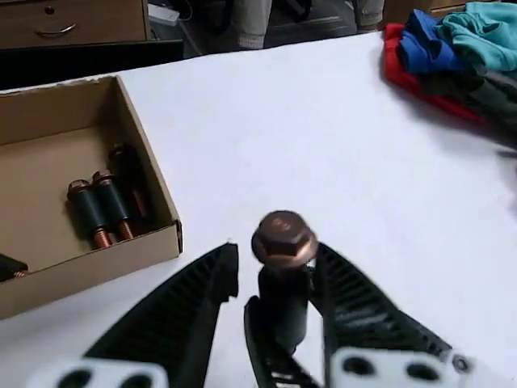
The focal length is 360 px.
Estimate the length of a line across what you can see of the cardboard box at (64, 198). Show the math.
True size: about 16.3 cm
Opposite edges: (27, 90), (95, 285)
Size in the image = sqrt((95 - 27)^2 + (285 - 90)^2) = 207 px
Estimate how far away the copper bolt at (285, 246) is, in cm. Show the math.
True size: about 1.9 cm
Opposite edges: (264, 218), (301, 266)
Size in the image = sqrt((301 - 264)^2 + (266 - 218)^2) = 61 px
Depth = focal length * true size / size in the image = 360 * 1.9 / 61 = 11.2 cm
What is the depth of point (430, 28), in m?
0.447
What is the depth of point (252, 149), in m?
0.356
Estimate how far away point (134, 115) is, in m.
0.286
